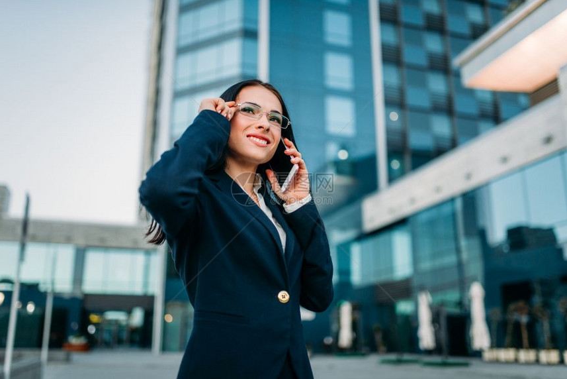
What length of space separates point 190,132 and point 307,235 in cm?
58

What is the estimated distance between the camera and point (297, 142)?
2.28 m

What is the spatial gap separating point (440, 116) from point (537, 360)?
63.9 ft

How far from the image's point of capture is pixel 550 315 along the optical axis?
17.4m

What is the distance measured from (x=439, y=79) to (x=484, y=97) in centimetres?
328

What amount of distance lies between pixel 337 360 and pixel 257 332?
23.3m

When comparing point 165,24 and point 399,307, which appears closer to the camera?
point 399,307

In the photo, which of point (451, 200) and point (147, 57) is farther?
point (147, 57)

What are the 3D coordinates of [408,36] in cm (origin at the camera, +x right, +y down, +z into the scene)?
(851, -1038, 3482)

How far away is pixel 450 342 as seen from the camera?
22.6 meters

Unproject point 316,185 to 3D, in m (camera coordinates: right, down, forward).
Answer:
(0.26, -0.03, 4.08)

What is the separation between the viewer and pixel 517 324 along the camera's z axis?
18896mm

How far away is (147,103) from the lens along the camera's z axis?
57.6 metres

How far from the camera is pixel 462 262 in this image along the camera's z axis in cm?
2251

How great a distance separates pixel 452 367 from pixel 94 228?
23805 mm

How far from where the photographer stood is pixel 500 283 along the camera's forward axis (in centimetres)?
2011

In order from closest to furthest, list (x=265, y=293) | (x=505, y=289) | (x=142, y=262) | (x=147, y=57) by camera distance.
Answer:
(x=265, y=293)
(x=505, y=289)
(x=142, y=262)
(x=147, y=57)

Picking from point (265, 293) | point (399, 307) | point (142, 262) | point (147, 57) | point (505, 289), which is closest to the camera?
point (265, 293)

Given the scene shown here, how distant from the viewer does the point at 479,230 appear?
21.4 metres

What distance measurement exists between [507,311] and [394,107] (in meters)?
17.1

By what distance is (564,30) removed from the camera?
15.5 ft

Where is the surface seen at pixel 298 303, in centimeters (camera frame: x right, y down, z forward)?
(5, 39, 175)

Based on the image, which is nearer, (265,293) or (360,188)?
(265,293)
